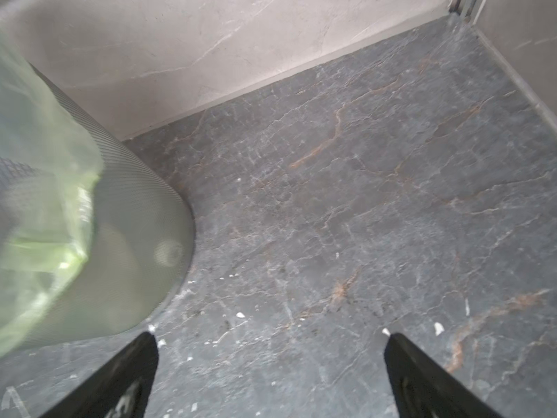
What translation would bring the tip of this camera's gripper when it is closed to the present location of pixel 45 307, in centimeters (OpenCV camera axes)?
(-15.8, 1.3, 6.4)

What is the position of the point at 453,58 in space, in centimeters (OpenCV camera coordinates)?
(24.3, -19.7, 33.3)

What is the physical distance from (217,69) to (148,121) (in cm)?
17.0

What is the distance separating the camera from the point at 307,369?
246mm

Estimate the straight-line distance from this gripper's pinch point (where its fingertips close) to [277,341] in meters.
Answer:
0.190

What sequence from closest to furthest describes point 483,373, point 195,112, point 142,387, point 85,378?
point 142,387
point 483,373
point 85,378
point 195,112

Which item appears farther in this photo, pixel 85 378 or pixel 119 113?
pixel 119 113

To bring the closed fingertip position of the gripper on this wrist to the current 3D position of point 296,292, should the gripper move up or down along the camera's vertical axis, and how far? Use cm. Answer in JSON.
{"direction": "down", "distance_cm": 4.2}

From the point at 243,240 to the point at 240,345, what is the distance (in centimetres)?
11.8

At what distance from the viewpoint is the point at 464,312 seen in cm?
23.1

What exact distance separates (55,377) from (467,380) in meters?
0.491

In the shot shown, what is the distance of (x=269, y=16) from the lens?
351 millimetres

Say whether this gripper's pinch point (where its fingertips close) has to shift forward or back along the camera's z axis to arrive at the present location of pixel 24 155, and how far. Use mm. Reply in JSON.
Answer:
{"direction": "forward", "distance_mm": 31}

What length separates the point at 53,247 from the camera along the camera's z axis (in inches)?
5.92

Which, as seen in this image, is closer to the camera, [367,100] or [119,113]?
[367,100]

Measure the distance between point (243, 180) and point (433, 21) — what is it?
14.62 inches

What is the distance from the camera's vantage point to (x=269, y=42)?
15.07 inches

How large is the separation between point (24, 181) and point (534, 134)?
0.463 m

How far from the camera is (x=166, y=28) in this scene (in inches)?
13.35

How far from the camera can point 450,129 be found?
11.75 inches

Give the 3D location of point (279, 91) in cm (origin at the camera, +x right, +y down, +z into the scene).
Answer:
(0.1, -18.6, 39.7)

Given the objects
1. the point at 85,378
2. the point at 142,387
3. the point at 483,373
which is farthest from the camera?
the point at 85,378

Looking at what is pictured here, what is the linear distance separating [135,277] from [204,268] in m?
0.088

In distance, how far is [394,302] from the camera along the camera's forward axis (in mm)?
248

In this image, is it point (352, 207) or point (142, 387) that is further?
point (352, 207)

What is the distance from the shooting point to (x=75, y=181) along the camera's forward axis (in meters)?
0.153

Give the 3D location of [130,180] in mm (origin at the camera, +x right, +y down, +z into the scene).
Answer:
(-155, -28, 240)
